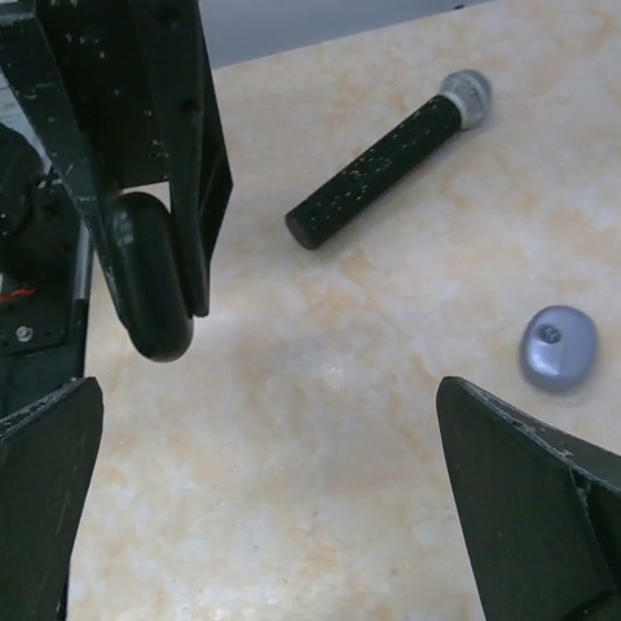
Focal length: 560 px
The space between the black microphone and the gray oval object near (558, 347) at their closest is 166 millimetres.
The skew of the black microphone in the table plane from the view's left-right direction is 39°.
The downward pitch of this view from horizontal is 58°.
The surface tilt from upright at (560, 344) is 84°.
